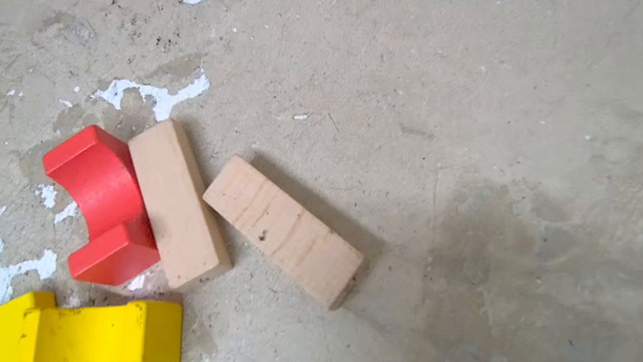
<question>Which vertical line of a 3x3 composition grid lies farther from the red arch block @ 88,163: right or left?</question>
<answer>right</answer>
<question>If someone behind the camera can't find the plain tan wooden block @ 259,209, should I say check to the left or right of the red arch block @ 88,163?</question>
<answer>right</answer>
